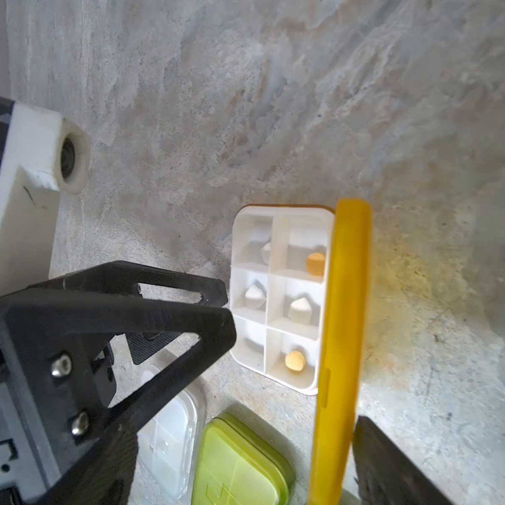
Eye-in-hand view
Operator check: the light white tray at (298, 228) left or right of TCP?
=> Right
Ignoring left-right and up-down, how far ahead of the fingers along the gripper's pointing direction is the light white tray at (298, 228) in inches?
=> 3.8 inches
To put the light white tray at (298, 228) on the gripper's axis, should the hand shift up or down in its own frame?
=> Up
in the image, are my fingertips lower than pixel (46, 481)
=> No
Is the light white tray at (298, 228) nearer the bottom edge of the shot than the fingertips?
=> No
